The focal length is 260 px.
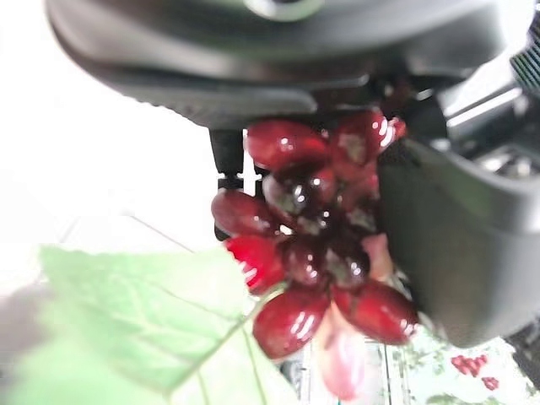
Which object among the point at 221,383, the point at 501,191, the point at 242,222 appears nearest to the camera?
the point at 501,191

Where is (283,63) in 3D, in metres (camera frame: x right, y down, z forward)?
(0.000, -0.029, 0.051)

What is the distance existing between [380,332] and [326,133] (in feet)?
0.195

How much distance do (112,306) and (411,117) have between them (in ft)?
0.329

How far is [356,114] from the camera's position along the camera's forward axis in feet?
0.219

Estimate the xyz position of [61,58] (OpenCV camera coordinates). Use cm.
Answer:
(-55.2, -38.0, 64.0)

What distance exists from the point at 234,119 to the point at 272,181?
0.070ft

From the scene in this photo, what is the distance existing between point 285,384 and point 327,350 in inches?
0.65

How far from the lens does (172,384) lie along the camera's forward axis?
6.6 cm

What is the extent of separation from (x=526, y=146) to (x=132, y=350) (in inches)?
4.48

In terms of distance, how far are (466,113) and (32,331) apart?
21.5 centimetres

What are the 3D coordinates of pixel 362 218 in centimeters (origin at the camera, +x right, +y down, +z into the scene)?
(2.5, 0.2, 7.8)

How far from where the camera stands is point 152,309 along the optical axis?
71 mm

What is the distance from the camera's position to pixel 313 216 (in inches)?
3.13

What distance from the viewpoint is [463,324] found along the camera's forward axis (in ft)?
0.202

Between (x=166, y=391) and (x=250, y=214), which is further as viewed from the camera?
(x=250, y=214)

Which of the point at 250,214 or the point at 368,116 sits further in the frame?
the point at 250,214

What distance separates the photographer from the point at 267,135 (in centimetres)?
7.4

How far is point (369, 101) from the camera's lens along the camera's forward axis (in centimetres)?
6.1

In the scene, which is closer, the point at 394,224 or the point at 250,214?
the point at 394,224

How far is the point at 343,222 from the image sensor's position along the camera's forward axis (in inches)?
3.16

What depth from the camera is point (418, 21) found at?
0.044 meters

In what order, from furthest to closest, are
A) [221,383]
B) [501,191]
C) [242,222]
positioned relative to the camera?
1. [242,222]
2. [221,383]
3. [501,191]
